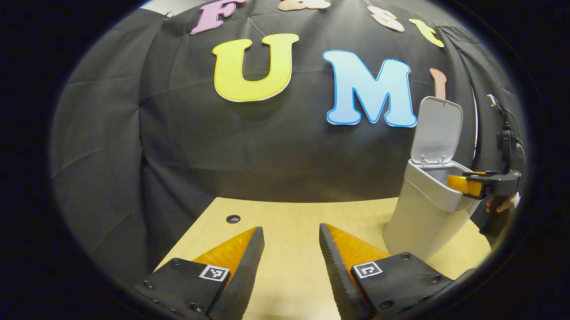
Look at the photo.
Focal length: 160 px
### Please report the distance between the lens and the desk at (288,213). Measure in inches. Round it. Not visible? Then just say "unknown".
roughly 22 inches

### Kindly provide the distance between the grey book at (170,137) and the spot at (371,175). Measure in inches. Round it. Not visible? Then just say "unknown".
unknown

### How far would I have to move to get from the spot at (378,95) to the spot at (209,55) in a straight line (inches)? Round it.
roughly 25 inches

